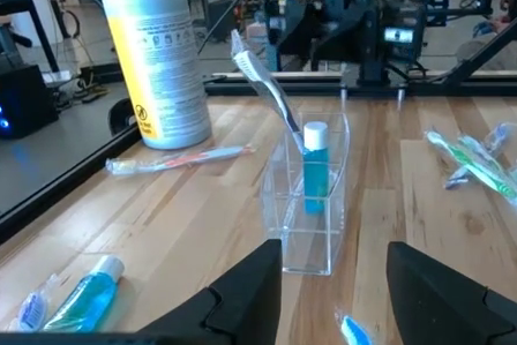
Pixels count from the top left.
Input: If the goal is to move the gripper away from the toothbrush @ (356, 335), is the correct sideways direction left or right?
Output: left
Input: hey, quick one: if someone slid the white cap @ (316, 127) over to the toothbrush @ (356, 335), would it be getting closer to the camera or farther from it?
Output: closer
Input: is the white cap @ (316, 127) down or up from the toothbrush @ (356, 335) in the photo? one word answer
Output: up
